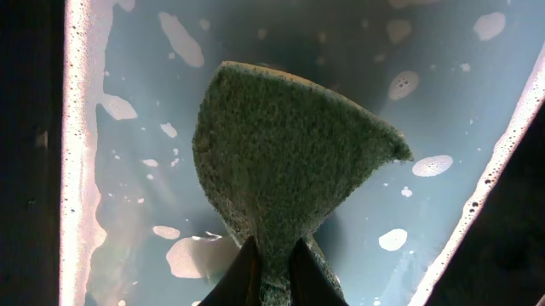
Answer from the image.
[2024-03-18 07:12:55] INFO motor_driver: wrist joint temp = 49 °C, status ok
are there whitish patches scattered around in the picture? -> yes, quite a few
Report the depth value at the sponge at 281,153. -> 3.2 inches
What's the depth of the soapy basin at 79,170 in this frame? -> 4.6 inches
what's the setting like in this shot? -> it looks like a pale-edged basin or tray of cloudy liquid with patches of foam, with dark areas on either side.
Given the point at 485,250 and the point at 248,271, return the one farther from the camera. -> The point at 485,250
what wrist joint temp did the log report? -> 49 °C
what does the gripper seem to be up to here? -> it seems to be holding a piece of soft material over or in some soapy-looking liquid, maybe for washing.
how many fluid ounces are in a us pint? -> 16 fluid ounces
